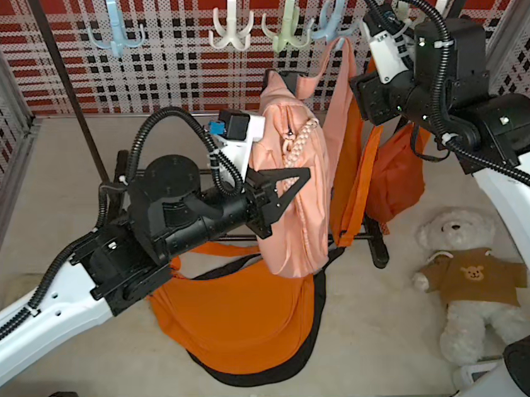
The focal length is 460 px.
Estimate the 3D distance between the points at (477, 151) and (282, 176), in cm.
20.7
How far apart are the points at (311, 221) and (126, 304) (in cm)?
25.4
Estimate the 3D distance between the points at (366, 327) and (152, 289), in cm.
55.6
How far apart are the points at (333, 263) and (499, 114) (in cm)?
57.0
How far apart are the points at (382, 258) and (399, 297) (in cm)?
8.1
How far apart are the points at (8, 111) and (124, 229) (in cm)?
84.9
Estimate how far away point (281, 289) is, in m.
0.871
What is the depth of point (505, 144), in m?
0.443
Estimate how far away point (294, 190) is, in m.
0.576
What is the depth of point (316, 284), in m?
0.909
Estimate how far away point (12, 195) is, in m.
1.103
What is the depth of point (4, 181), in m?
1.168
